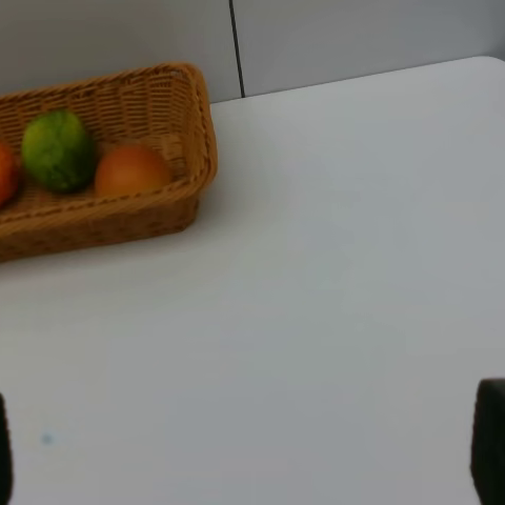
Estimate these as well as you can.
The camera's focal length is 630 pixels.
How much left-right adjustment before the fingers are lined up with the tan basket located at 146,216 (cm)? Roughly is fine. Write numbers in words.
Left by six centimetres.
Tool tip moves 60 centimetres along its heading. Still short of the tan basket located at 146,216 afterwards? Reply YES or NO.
NO.
